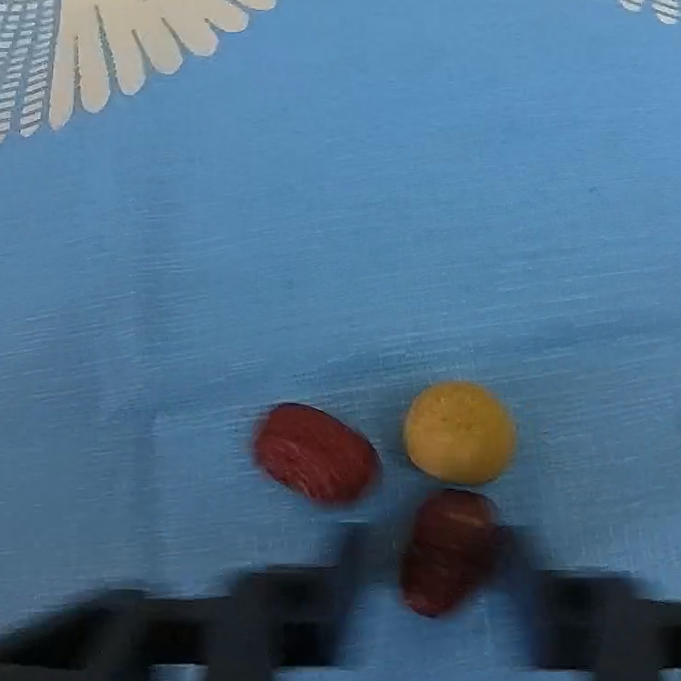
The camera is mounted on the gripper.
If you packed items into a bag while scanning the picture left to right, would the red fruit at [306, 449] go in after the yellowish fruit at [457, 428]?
no
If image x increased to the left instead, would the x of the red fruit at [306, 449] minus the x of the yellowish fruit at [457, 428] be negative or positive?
positive
